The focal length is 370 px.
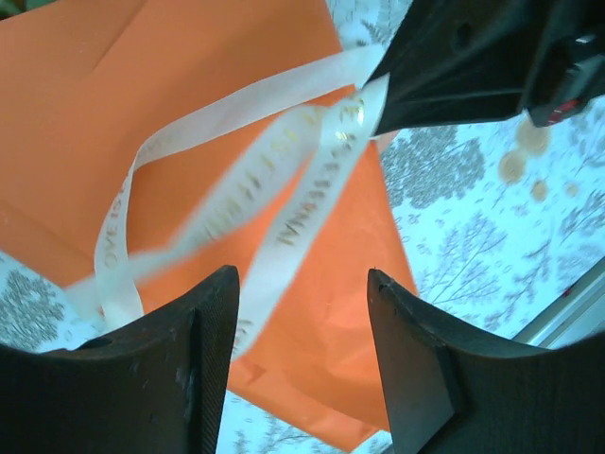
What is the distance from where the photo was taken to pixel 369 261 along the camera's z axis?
29.1cm

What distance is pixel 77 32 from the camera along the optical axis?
0.23m

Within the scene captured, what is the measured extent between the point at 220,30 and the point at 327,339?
0.23 metres

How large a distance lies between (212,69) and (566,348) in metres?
0.26

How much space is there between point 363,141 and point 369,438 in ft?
0.94

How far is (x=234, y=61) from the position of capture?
0.846ft

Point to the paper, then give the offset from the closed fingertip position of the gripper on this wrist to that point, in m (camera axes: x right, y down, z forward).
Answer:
(189, 76), offset (-0.076, -0.122, 0.101)

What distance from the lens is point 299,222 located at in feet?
0.61

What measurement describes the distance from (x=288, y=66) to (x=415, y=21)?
145 mm

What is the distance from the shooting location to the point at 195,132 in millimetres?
254

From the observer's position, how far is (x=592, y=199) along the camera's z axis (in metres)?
0.37

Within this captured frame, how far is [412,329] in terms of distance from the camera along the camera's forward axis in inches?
3.40

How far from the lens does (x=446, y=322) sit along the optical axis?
0.291ft

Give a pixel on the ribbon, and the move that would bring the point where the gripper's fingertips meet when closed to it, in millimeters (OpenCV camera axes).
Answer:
(274, 161), offset (-12, -49, 19)

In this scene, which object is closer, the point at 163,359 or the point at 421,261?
the point at 163,359

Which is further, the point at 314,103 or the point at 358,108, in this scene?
the point at 314,103

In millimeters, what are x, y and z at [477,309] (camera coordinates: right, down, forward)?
(170, 78, 349)

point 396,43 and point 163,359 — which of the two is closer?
point 163,359

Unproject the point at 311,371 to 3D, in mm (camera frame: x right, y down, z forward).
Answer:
(9, 103, 266)
